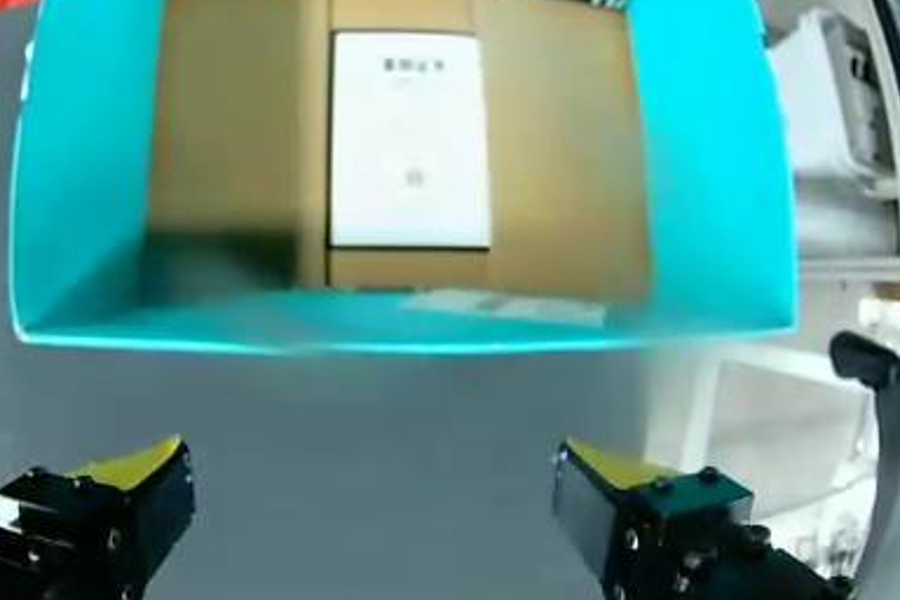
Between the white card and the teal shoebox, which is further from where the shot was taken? the white card
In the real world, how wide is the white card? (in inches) My estimate is 4.4 in.
